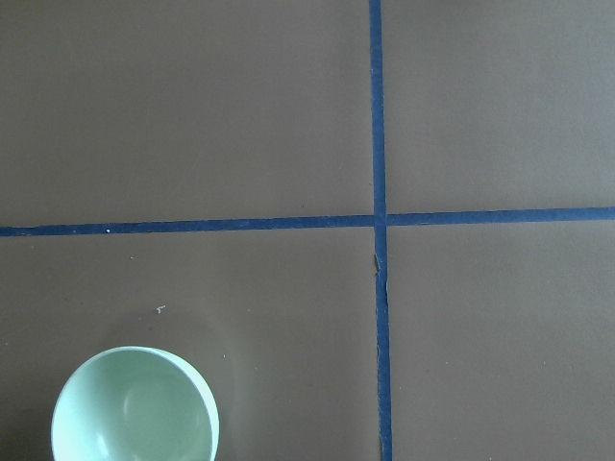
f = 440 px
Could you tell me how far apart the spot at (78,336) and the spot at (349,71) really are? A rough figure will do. Roughly 14 inches in a straight line.
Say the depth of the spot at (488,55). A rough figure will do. That's 15 inches.
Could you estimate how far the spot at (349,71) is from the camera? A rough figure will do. Maybe 15 inches.
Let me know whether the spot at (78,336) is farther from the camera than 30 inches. no
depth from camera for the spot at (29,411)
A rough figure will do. Looks like 16 inches.
